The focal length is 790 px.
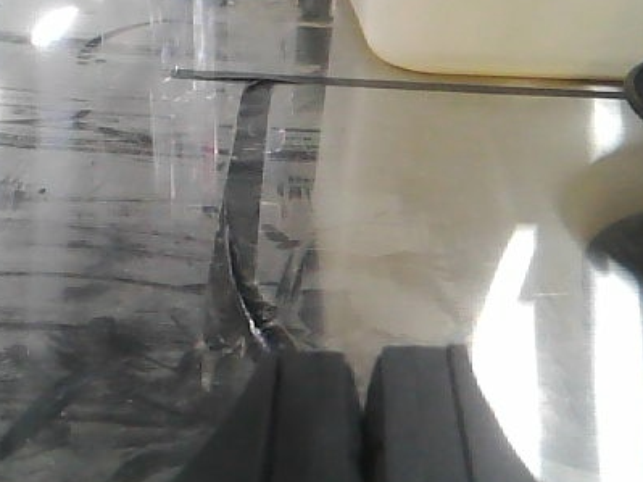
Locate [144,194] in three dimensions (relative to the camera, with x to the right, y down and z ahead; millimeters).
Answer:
(-74, -19, 336)

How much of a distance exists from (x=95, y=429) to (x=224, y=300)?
0.224 ft

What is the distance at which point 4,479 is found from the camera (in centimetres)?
20.0

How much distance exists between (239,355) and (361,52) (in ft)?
1.108

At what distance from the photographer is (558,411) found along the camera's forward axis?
0.229 meters

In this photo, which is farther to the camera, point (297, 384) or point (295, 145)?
point (295, 145)

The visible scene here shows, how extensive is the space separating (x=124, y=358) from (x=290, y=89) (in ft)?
0.843

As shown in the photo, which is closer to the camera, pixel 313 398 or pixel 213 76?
pixel 313 398

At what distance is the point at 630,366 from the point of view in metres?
0.249

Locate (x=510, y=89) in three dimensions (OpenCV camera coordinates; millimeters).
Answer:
(116, -93, 484)

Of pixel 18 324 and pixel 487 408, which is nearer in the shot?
pixel 487 408

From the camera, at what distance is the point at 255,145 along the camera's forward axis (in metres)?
0.390

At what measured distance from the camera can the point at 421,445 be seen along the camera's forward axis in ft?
0.277

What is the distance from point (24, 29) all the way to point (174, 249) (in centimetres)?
31.6

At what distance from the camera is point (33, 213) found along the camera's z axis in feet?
1.037

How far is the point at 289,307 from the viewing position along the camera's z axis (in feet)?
0.888

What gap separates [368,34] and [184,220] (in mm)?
258

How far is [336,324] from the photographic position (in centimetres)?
26.2

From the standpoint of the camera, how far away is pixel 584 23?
1.571 feet

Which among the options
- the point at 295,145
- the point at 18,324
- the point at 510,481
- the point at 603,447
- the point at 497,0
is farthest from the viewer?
the point at 497,0

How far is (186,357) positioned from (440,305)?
3.48 inches

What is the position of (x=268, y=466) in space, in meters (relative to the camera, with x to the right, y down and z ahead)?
(-0.005, 0.023, 0.083)

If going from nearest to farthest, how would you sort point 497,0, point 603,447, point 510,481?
1. point 510,481
2. point 603,447
3. point 497,0
